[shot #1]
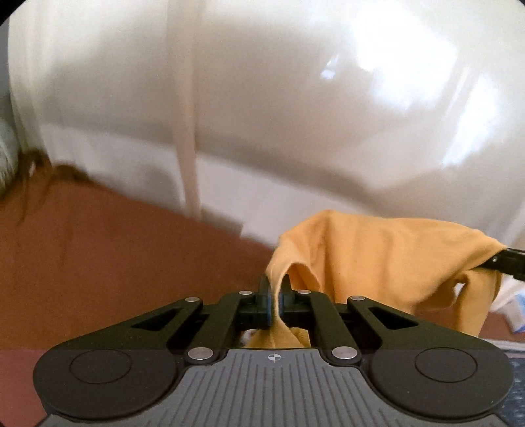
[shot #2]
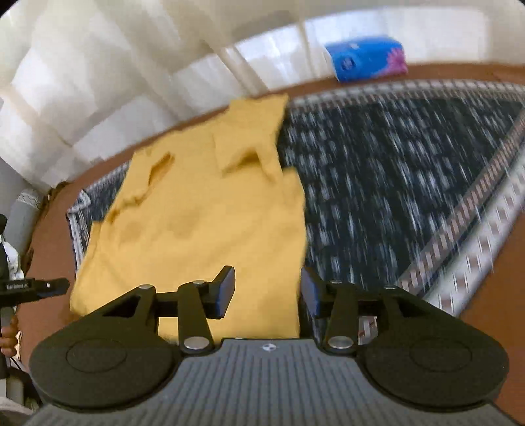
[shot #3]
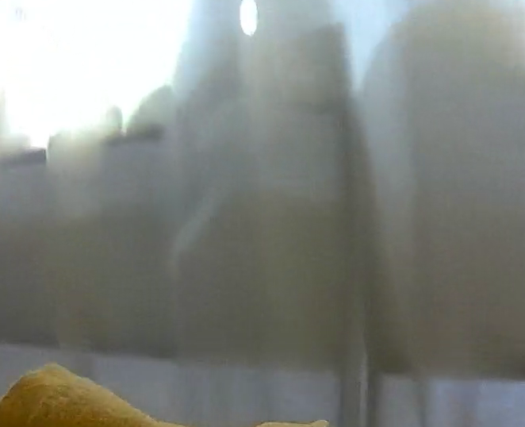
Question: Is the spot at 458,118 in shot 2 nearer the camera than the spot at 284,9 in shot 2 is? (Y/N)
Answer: Y.

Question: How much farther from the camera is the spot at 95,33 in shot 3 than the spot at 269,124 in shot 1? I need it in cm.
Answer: 77.3 cm.

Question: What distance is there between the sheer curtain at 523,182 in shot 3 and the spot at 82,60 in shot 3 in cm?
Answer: 79.8 cm.

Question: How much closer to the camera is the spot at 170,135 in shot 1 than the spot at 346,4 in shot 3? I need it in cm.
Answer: 49.6 cm.

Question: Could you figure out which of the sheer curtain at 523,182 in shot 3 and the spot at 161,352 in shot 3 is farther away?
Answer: The spot at 161,352 in shot 3.

